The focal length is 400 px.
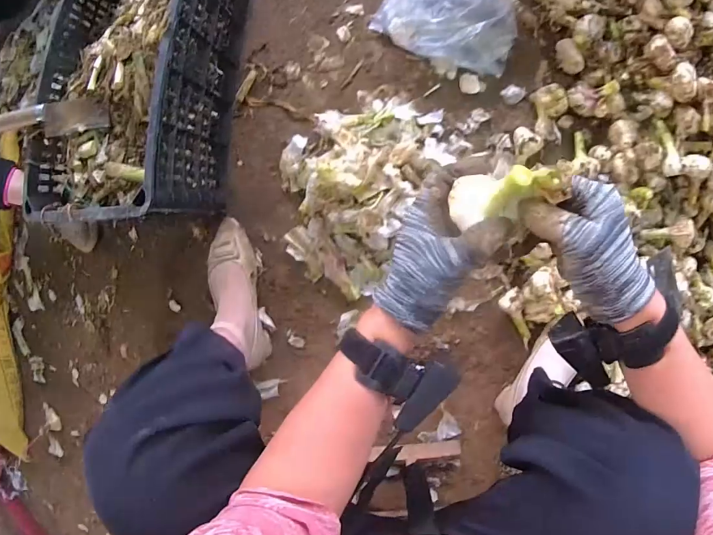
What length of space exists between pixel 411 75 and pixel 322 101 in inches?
5.73

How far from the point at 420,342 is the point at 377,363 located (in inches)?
13.40

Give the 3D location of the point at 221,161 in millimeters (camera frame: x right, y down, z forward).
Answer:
(-221, -162, 600)

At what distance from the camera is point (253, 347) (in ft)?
1.876

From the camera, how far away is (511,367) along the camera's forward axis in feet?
1.972

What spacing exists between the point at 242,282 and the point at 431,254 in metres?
0.368

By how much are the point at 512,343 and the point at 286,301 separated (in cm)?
37.0

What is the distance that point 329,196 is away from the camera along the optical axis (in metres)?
0.562

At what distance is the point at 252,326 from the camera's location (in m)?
0.574

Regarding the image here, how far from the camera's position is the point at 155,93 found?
0.397 m

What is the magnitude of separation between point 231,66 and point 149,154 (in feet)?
0.880

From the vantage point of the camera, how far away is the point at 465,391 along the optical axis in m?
0.607

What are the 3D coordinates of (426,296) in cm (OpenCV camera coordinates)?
(5.0, 2.1, 28.8)

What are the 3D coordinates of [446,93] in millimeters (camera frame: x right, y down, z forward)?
(131, -271, 570)

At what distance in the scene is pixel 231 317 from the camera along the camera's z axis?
1.766ft

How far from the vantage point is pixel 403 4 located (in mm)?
523

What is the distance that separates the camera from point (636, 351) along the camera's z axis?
241 millimetres

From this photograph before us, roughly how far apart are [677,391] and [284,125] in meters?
0.615

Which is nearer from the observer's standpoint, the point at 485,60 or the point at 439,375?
the point at 439,375
